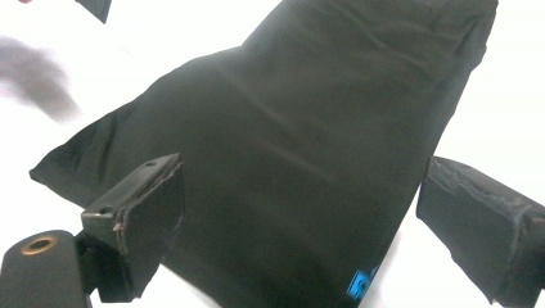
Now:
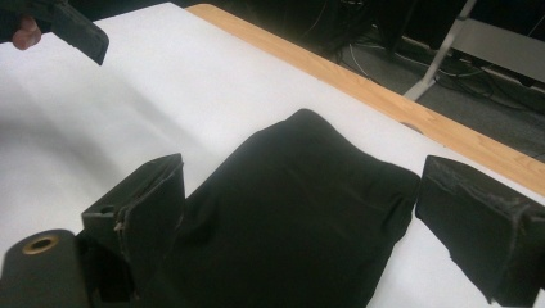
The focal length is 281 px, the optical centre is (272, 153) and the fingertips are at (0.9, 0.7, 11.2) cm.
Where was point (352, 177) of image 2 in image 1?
[416, 13]
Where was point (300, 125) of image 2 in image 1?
out of view
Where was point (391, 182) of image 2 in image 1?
[465, 8]
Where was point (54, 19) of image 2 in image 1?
out of view
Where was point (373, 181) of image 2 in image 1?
[441, 13]
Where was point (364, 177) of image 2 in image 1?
[430, 11]
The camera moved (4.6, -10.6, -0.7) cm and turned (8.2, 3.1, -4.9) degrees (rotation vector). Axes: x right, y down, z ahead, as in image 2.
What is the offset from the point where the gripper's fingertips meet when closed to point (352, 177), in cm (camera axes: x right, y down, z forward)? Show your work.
Match in image 1: (416, 13)
Lens distortion: small
Corrected for the turn = (416, 13) rotated by (-8.2, -3.1, 4.9) degrees = (399, 74)
Shift in y = 74 − 177 = -103 px
Pixels from centre = 74 − 153 = -79 px
Depth = (focal length × move down − pixels from centre × move ahead) / shift = (281 × (-10.6) − (-79) × (-0.7)) / (-103) = (-2978.6 − 55.3) / (-103) = -3033.9 / (-103) = 29.5 cm
Right of the camera = (x − centre x) × depth / focal length = (352 − 272) × 29.5 / 281 = 8.4 cm
Down from the camera = (y − centre y) × depth / focal length = (177 − 153) × 29.5 / 281 = 2.5 cm
From the fingertips = (right, down, depth) − fingertips = (8.4, 2.5, 29.5) − (0.9, 0.7, 11.2) = (7.5, 1.8, 18.3) cm
Between the fingers? no
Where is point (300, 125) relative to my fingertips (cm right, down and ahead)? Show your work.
Match in image 1: out of view, so can't triangulate
Depth by eye ≈ 33.3 cm
Right of the camera = (x − centre x) × depth / focal length = (300 − 272) × 33.3 / 281 = 3.3 cm
Down from the camera = (y − centre y) × depth / focal length = (125 − 153) × 33.3 / 281 = -3.3 cm
From the fingertips = (right, down, depth) − fingertips = (3.3, -3.3, 33.3) − (0.9, 0.7, 11.2) = (2.4, -4.0, 22.1) cm
Between the fingers? no
